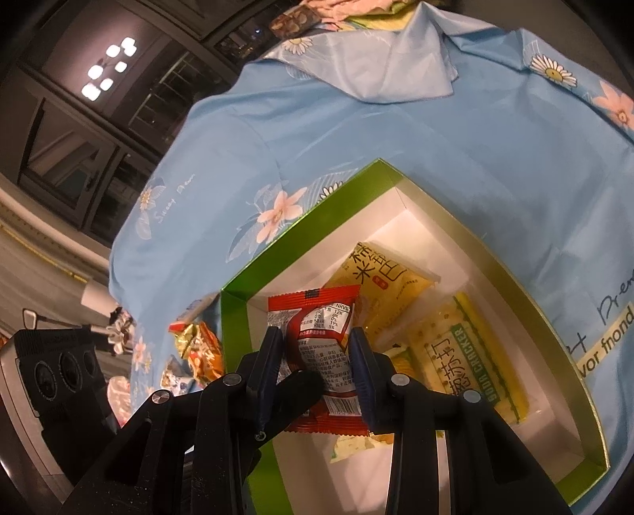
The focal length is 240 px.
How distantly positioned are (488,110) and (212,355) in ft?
1.59

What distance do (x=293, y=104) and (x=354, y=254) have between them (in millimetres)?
386

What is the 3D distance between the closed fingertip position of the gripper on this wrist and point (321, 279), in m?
0.13

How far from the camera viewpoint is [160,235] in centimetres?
56.7

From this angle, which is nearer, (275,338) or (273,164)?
(275,338)

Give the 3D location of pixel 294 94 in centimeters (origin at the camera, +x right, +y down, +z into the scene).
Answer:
(-4.0, -34.8, 39.0)

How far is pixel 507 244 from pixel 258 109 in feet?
1.64

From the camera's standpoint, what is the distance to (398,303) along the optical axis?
0.17 metres

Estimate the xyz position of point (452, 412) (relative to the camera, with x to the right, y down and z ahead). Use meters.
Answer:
(0.048, 0.049, 0.064)

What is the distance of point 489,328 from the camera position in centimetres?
12.7

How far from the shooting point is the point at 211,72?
776mm

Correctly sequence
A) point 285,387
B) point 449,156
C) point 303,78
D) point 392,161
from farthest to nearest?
point 303,78
point 392,161
point 449,156
point 285,387

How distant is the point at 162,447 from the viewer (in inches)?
1.76

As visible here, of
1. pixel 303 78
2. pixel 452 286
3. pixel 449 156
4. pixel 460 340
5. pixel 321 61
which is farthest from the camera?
pixel 303 78

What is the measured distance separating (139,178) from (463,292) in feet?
4.62

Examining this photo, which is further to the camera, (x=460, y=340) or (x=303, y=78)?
(x=303, y=78)

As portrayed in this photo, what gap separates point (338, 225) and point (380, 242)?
0.150 feet

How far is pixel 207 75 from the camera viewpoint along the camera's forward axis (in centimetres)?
81.8

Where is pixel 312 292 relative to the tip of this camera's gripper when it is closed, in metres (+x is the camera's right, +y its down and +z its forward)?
(-0.002, -0.025, 0.005)

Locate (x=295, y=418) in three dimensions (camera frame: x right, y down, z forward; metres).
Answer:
(-0.009, 0.064, 0.093)

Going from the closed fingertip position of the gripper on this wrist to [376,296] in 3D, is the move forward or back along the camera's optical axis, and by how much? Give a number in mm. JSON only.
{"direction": "forward", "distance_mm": 47}

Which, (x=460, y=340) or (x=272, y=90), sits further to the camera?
(x=272, y=90)

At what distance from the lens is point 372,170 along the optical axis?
0.19 m

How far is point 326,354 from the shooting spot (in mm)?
110

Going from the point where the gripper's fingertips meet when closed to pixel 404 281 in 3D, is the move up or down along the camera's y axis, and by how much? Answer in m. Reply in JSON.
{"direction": "up", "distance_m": 0.028}

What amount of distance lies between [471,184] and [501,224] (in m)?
0.06

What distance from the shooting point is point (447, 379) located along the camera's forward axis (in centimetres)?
13.0
